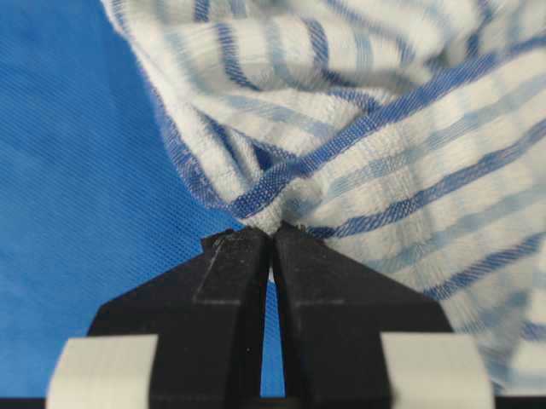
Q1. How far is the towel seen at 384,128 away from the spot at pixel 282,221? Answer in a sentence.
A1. Between the towel seen at 384,128 and the spot at pixel 282,221, the distance is 0.039 metres.

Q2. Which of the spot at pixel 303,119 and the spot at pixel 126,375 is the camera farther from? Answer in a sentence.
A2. Measured from the camera, the farther of the spot at pixel 303,119 and the spot at pixel 126,375 is the spot at pixel 303,119.

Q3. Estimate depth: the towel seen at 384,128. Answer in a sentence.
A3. The distance from the camera to the towel seen at 384,128 is 0.154 metres.

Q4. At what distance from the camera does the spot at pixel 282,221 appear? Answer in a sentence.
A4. The distance between the lens and the spot at pixel 282,221 is 0.146 metres.

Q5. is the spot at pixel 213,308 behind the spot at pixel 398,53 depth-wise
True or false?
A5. false

